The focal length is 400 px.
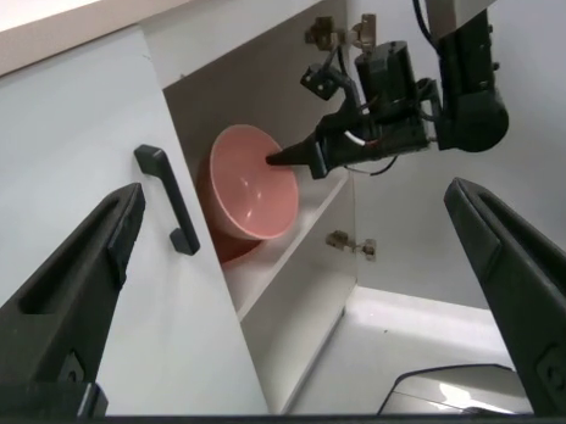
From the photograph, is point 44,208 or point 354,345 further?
point 354,345

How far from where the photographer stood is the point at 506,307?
0.099m

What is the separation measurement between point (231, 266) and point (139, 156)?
0.289 meters

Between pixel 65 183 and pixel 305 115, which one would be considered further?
pixel 305 115

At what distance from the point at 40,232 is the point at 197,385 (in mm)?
249

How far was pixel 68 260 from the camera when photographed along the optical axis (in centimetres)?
8.9

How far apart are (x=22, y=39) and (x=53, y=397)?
20.8cm

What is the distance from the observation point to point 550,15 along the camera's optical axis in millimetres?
506

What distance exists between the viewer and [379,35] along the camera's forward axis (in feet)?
1.897

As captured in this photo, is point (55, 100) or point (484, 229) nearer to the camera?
point (484, 229)

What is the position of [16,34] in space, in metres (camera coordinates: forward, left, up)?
(0.197, 0.137, 0.091)

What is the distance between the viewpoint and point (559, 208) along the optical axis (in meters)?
0.643

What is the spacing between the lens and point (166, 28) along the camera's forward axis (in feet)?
0.985

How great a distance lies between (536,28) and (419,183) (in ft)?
0.890

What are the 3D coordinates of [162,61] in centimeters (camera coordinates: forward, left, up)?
(30.9, 9.5, 11.9)

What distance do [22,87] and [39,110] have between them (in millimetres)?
15

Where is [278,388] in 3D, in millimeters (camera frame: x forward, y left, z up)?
(701, 9, -316)

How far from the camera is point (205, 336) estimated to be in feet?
1.347

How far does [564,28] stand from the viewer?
1.674ft

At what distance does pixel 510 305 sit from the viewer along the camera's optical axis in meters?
0.097

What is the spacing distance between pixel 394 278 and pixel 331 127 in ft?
1.525

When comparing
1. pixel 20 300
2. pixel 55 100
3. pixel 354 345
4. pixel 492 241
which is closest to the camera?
pixel 20 300

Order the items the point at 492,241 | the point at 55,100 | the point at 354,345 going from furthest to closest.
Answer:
the point at 354,345 → the point at 55,100 → the point at 492,241
